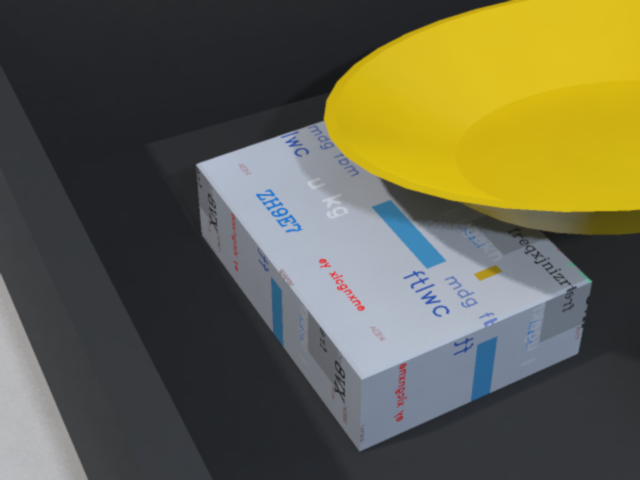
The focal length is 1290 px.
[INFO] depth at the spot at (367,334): 320 mm
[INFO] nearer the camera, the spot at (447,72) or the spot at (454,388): the spot at (454,388)
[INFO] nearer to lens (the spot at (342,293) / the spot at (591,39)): the spot at (342,293)
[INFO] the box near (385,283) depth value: 333 mm
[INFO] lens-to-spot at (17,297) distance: 356 mm
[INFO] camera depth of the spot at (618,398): 342 mm
